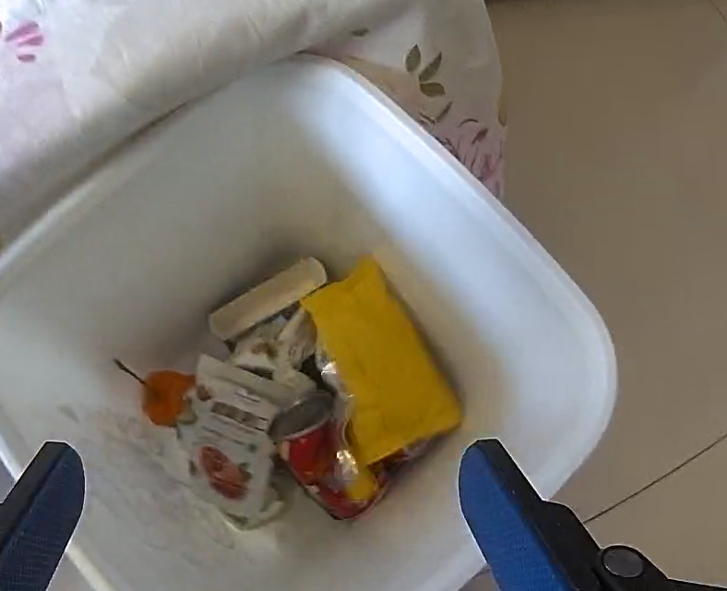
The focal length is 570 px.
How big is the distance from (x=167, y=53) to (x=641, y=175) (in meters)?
0.520

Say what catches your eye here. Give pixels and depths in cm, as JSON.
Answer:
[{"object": "pale stick-shaped wrapper", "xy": [268, 295], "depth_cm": 41.6}, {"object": "printed carton", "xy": [229, 443], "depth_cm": 37.3}, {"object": "white trash bin", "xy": [488, 280], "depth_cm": 25.9}, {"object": "small orange scrap", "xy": [166, 390], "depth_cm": 37.5}, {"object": "yellow packet", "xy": [386, 355], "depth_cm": 36.6}, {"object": "crushed red can", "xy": [316, 452], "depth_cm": 35.7}]

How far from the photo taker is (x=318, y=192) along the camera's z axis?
0.340m

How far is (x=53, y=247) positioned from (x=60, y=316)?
5.7 cm

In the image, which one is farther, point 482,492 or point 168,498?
point 168,498

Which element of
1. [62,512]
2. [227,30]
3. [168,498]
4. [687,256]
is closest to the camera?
[62,512]

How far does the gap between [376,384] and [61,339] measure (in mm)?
194

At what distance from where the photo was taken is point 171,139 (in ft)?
0.743

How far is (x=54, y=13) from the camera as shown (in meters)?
0.186

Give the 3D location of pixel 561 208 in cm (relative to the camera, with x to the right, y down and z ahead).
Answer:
(19.4, -8.3, 52.7)

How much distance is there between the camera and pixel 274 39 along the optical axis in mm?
197

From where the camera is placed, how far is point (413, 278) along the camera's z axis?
32.4cm

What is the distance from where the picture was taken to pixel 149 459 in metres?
0.337

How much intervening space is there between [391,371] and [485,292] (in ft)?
0.382

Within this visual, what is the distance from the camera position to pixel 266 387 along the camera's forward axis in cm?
39.1

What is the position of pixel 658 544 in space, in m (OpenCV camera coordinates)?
(0.292, 0.232, 0.457)

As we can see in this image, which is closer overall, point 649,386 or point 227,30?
point 227,30

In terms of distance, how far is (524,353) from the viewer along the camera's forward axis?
271mm
